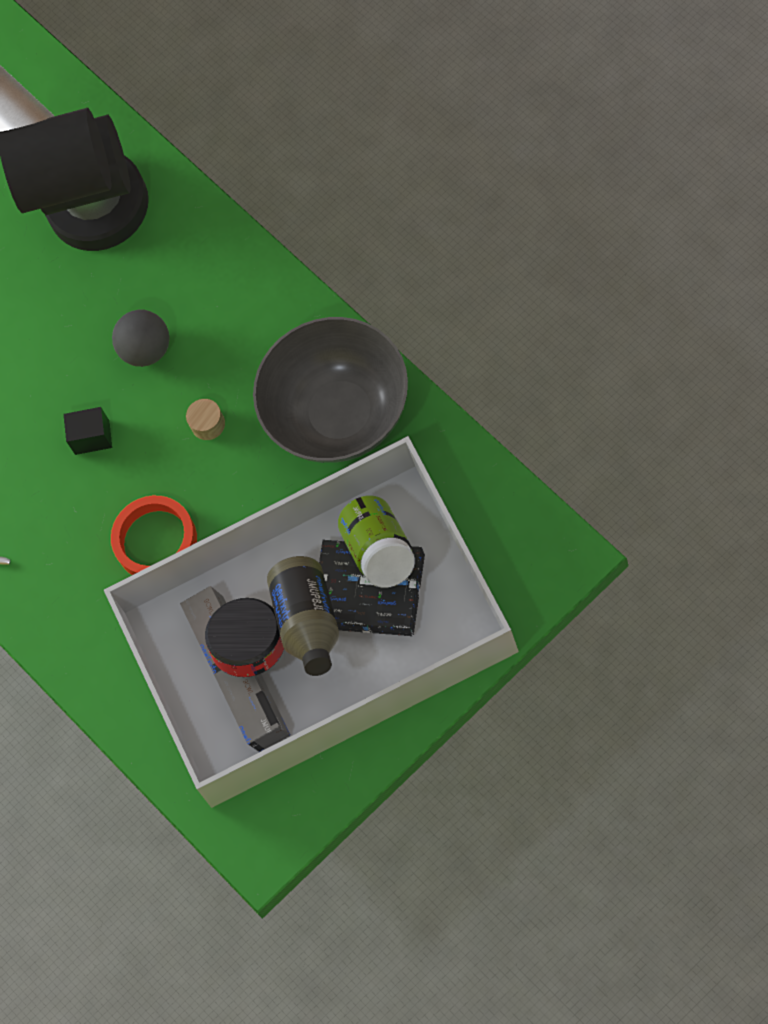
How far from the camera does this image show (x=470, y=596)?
10.722 ft

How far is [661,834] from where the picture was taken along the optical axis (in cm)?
383.1

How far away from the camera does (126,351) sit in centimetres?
339.1

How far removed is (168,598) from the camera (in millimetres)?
3324

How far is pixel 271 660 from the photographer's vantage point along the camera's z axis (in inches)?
125.92

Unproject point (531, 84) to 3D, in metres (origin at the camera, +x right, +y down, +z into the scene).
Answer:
(0.215, -0.623, 4.268)

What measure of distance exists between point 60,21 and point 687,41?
94.9cm

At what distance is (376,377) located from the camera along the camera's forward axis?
132.79 inches

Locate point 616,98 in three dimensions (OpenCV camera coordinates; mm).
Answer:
(336, -598, 4237)

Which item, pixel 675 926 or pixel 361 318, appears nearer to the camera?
pixel 361 318

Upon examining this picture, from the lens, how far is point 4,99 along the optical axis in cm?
327.7

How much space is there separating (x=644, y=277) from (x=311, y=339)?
0.889m

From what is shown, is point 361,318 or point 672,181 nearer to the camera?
point 361,318

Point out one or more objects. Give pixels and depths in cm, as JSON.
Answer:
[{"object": "cylinder", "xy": [205, 419], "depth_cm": 337.1}, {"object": "can", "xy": [244, 637], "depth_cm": 319.7}]

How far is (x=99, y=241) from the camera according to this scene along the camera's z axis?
3.480 metres

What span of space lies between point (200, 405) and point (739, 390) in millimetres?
966

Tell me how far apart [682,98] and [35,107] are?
1261mm
